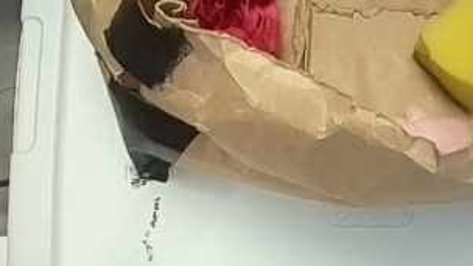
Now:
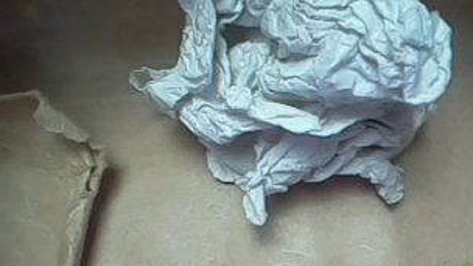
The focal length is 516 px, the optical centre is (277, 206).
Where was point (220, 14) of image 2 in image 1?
out of view
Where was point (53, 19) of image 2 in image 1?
out of view
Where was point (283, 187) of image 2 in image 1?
out of view
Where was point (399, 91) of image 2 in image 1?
out of view
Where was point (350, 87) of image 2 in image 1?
out of view
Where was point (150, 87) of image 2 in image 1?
out of view
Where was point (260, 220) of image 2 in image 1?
out of view
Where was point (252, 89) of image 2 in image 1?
out of view
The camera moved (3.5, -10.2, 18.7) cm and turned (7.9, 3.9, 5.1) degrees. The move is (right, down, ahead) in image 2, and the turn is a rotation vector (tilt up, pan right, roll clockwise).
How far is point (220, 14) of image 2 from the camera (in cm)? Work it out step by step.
Same point in image 1: out of view, so can't triangulate
Depth ≈ 9.9 cm
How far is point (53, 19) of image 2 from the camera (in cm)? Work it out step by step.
Same point in image 1: out of view, so can't triangulate
Depth ≈ 13.0 cm
